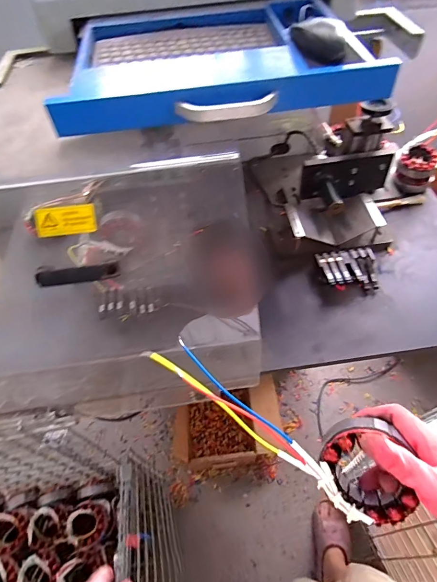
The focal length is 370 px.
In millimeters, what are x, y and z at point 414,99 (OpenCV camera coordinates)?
(808, -791, 1501)

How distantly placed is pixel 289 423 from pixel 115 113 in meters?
1.18

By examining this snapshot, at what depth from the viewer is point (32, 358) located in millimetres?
713

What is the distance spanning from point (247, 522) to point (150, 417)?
0.48m

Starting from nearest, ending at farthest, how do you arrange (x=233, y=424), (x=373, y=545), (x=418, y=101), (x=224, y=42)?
(x=224, y=42), (x=373, y=545), (x=233, y=424), (x=418, y=101)

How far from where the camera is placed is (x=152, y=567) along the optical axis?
859 millimetres

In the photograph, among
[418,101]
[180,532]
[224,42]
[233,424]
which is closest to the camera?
[224,42]

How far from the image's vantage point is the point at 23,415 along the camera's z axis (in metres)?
0.59

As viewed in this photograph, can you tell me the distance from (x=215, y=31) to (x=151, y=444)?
1.25m

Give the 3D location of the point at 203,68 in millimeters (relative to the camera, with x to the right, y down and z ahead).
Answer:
(-23, -346, 567)

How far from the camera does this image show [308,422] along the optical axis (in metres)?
1.35

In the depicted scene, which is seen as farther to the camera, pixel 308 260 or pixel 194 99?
pixel 308 260

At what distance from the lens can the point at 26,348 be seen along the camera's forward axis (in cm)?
72.0

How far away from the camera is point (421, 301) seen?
0.70 meters

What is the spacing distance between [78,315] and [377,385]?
44.26 inches

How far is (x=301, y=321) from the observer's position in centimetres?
69.7

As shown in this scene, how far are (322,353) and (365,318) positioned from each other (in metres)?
0.12

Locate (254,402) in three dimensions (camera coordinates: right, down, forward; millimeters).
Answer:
(127, 389, 1304)

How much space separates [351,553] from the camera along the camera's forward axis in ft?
3.52

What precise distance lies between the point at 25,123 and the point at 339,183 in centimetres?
60.9

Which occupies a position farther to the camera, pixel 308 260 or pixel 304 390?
pixel 304 390

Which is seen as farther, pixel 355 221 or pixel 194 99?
pixel 355 221

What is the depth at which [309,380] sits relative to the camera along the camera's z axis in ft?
4.69
